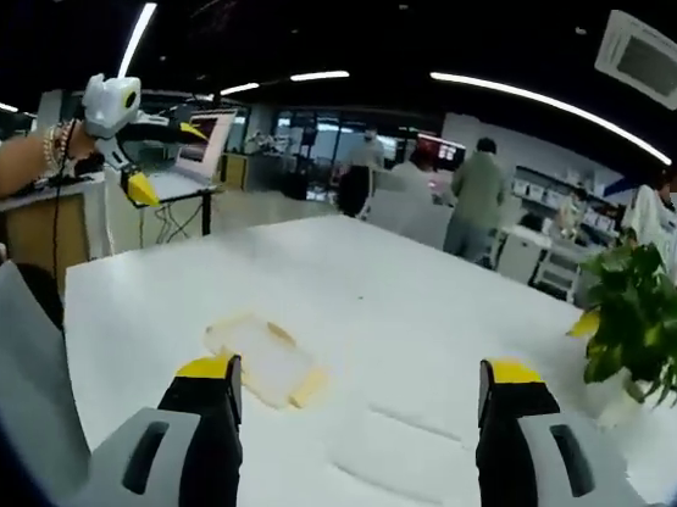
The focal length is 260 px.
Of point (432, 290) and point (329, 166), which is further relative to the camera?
point (329, 166)

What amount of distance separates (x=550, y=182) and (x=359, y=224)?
16.559 ft

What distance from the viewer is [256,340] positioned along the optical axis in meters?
0.386

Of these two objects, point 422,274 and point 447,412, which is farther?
point 422,274

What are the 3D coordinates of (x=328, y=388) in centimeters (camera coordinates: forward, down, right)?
(32.7, 18.9, -1.6)

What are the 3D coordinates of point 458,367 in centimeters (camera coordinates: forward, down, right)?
(39.1, 20.5, 20.9)

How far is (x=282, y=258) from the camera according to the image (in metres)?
0.689

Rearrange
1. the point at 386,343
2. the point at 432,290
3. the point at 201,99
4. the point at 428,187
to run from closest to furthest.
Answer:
the point at 386,343 → the point at 432,290 → the point at 428,187 → the point at 201,99

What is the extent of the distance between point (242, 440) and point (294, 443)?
61 millimetres

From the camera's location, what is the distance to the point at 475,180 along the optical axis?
7.088 ft

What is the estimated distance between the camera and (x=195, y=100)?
4.431 meters

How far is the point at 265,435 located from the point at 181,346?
0.192 metres

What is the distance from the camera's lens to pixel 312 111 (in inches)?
203.46

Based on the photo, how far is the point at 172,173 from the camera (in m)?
0.805

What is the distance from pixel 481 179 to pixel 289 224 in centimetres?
200.9

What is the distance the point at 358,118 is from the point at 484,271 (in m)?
5.215

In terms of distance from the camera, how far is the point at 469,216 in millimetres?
2285

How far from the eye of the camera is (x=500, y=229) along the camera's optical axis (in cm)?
239.8

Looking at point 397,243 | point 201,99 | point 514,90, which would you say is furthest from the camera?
point 201,99

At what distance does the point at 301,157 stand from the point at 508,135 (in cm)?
445.4

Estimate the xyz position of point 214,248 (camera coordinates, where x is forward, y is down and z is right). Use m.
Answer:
(0.670, -0.014, -0.352)

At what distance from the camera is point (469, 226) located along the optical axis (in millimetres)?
2311

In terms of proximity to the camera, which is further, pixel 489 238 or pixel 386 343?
pixel 489 238
